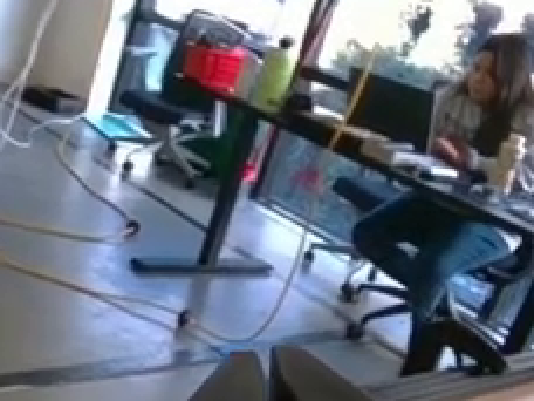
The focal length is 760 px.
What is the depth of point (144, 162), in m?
4.48
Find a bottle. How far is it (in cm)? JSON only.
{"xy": [279, 64], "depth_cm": 254.5}
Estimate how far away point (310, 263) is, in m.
3.61
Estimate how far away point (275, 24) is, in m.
4.19
